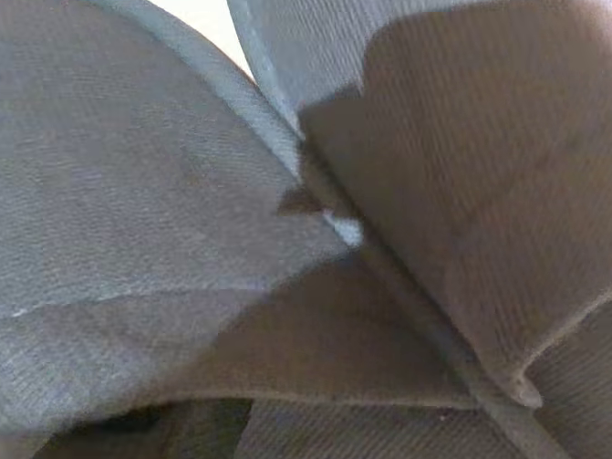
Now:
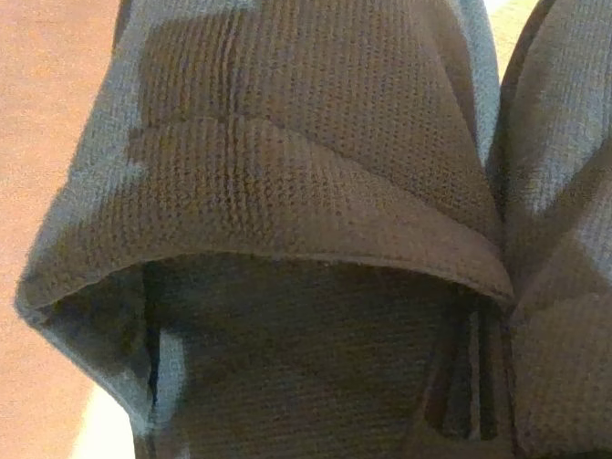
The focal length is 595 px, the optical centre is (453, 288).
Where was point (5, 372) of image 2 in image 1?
out of view
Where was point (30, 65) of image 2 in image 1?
out of view
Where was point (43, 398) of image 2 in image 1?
out of view
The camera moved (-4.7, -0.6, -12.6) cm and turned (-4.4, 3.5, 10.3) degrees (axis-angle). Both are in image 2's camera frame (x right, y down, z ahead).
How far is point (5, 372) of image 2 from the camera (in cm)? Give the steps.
Same point in image 1: out of view, so can't triangulate
Depth by eye ≈ 28.3 cm
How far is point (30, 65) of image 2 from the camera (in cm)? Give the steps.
Same point in image 1: out of view, so can't triangulate
Depth by eye ≈ 25.5 cm
